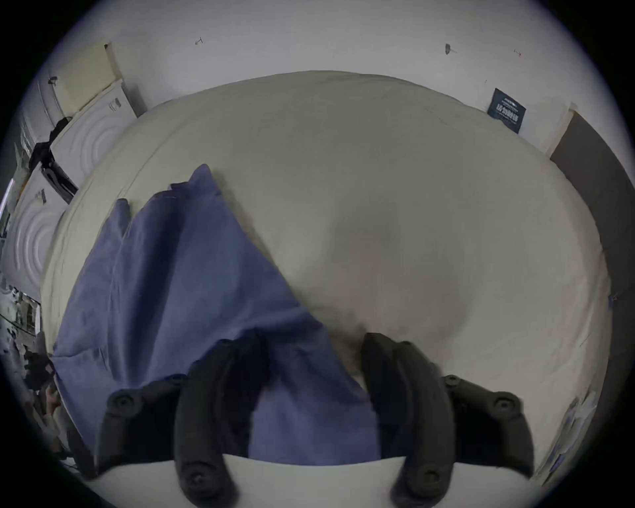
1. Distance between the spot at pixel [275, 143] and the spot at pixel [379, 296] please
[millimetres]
190 millimetres
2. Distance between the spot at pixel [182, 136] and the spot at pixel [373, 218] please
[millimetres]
353 millimetres
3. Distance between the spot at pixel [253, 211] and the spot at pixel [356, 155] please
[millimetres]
114 millimetres
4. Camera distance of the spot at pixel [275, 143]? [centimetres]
18.5 centimetres
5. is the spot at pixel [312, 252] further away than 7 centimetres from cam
Yes
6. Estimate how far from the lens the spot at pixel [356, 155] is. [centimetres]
16.9 centimetres
